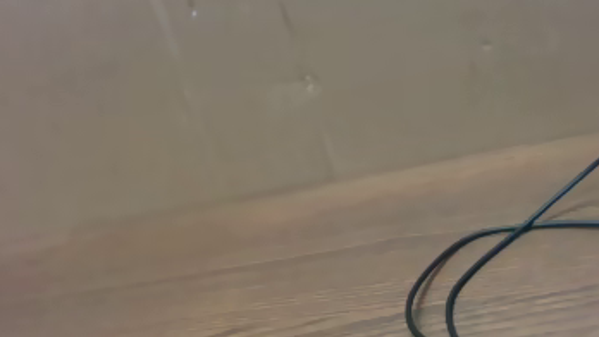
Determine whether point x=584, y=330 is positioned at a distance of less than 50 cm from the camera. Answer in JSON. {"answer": true}
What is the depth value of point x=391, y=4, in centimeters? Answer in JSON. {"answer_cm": 56.8}
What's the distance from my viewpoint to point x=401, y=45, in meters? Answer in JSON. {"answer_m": 0.580}
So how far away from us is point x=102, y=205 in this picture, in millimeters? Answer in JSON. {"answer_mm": 749}
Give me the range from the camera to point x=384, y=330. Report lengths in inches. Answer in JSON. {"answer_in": 15.1}
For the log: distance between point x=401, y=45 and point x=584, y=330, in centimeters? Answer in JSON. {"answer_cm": 34.8}
